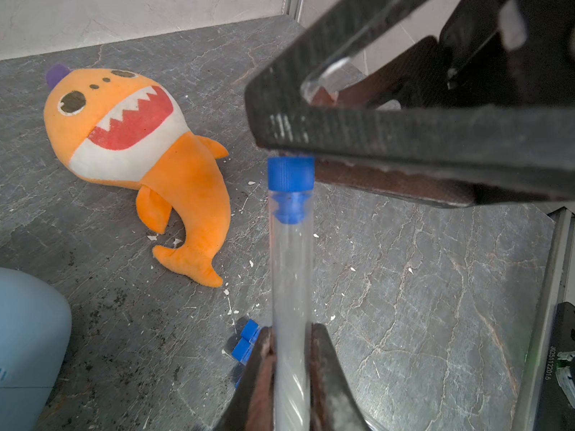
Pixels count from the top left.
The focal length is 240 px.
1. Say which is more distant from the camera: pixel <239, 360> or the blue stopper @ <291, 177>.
Pixel <239, 360>.
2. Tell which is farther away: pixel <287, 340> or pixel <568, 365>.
Pixel <568, 365>.
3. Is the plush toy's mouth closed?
No, it's open.
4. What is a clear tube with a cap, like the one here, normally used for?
It is normally used to hold small samples or liquids.
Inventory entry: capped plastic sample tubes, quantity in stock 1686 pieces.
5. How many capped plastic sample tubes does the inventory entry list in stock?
The entry lists 1686 pieces in stock.
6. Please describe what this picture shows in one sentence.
A clear tube with a blue cap is held upright by a gripper beneath a dark frame-like part, with an orange shark plush toy lying on a grey marbled surface behind it.
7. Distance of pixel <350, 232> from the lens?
313 millimetres.
